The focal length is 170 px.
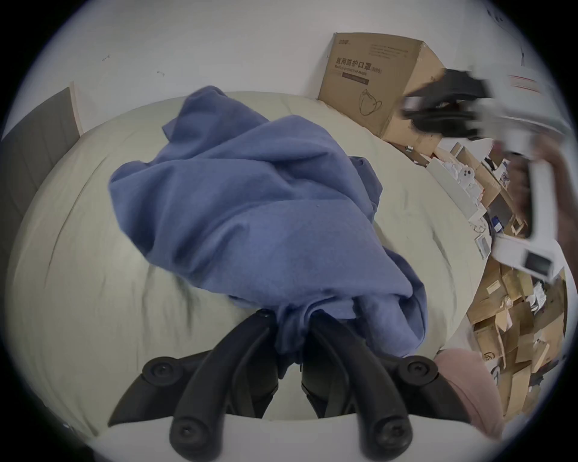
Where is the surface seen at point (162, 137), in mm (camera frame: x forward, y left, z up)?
(290, 298, 224)

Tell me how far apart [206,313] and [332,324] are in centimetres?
11.1

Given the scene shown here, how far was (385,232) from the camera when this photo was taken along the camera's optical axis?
23.0cm

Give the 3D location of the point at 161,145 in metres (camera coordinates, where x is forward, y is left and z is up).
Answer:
(0.266, 0.271, 0.182)

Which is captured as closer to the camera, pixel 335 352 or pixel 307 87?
pixel 335 352

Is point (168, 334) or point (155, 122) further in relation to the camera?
point (155, 122)

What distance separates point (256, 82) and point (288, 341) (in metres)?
1.098

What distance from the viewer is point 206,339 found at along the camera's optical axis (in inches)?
4.53

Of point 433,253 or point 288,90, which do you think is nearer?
point 433,253

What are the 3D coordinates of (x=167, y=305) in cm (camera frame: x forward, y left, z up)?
(12.2, 11.2, -6.8)

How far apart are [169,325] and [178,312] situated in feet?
0.053

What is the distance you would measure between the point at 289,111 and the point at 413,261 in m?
0.590

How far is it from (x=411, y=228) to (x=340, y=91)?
87.0 centimetres

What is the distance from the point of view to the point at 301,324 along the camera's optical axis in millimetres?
82

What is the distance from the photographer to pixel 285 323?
3.39 inches

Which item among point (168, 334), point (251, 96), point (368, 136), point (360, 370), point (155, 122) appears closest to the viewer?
point (360, 370)

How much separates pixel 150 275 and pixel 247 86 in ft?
3.363

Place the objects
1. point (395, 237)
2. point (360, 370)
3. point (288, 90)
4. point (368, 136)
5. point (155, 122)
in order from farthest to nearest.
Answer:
1. point (288, 90)
2. point (368, 136)
3. point (155, 122)
4. point (395, 237)
5. point (360, 370)

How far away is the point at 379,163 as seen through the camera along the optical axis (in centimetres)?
38.6

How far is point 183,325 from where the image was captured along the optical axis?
0.117m

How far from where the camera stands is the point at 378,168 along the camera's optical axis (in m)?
0.363

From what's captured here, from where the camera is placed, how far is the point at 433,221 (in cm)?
29.0

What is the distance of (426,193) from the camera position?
1.202ft
